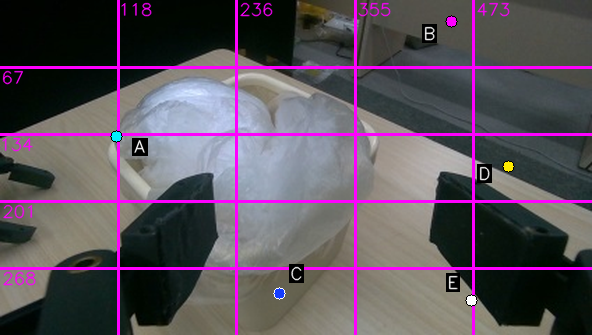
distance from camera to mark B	131.5 centimetres.
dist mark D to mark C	141.8 centimetres.
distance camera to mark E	29.0 centimetres.
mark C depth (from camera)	24.0 centimetres.
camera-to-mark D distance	130.2 centimetres.
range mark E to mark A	33.8 centimetres.
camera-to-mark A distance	20.6 centimetres.
